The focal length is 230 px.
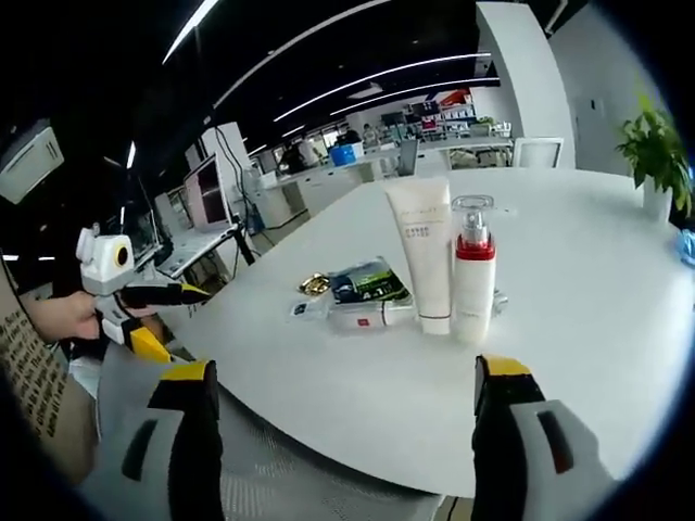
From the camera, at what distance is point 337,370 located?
0.864 feet

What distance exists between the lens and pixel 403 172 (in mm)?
2082

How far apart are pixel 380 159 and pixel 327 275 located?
2.451 metres

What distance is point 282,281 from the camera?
521 millimetres

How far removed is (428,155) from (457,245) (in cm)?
231.4

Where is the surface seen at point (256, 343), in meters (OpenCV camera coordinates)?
(-0.150, 0.142, 0.350)

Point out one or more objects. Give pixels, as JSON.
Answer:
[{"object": "table", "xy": [607, 359]}]

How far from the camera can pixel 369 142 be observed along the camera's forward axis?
5.167 meters

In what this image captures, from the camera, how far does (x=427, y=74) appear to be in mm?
4079

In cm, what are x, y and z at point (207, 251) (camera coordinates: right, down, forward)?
(-39.0, -2.5, 56.7)

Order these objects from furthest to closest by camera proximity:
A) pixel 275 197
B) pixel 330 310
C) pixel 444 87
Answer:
pixel 444 87, pixel 275 197, pixel 330 310

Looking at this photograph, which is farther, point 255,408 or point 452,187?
point 452,187

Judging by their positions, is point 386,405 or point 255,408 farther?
point 255,408

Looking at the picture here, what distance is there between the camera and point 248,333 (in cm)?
38.0

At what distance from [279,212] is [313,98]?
287.7cm

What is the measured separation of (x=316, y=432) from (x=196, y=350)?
332mm

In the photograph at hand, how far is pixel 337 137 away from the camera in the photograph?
5.268 m

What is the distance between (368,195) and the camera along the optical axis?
96.5 centimetres
